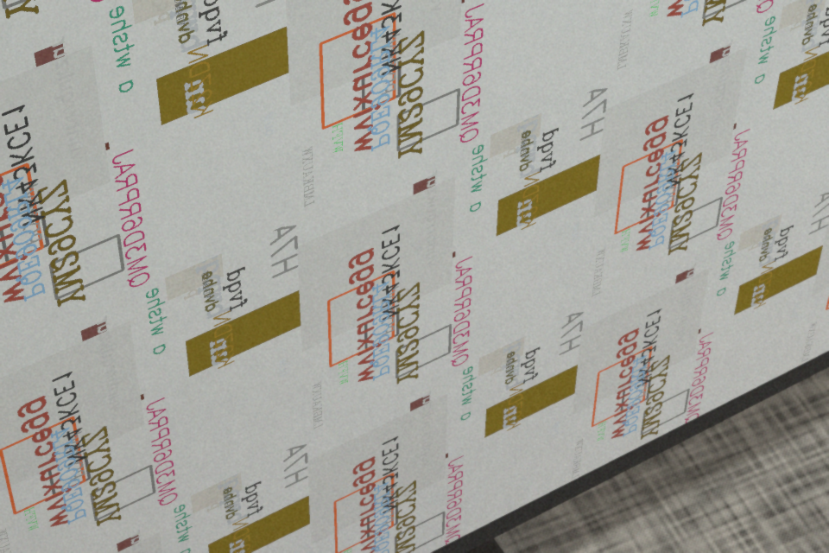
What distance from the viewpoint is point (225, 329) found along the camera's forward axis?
537mm

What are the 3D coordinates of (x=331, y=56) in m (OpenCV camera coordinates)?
(-0.018, -0.048, 0.489)

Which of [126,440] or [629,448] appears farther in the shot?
[629,448]

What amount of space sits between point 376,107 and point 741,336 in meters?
0.210

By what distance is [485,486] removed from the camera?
0.660 metres

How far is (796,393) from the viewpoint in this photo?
2.857 ft

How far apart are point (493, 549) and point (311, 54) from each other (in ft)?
1.184

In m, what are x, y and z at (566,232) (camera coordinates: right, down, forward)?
(0.040, -0.011, 0.589)

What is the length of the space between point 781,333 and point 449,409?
13.0 cm

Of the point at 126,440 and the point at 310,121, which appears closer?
the point at 310,121

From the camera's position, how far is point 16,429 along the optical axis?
520 millimetres

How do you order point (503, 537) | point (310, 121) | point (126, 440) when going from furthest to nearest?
point (503, 537) → point (126, 440) → point (310, 121)

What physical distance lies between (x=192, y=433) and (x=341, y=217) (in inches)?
2.80

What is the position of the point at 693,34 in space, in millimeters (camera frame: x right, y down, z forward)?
(69, -60, 558)

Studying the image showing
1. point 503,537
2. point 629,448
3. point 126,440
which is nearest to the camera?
point 126,440

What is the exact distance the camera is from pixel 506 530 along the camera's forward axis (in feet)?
2.253

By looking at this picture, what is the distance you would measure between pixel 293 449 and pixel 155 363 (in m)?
0.070

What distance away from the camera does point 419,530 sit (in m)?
0.656

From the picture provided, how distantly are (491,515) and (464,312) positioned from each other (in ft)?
0.348

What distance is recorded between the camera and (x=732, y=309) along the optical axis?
26.24 inches

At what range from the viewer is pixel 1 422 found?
51.5 cm

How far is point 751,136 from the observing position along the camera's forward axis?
23.84 inches
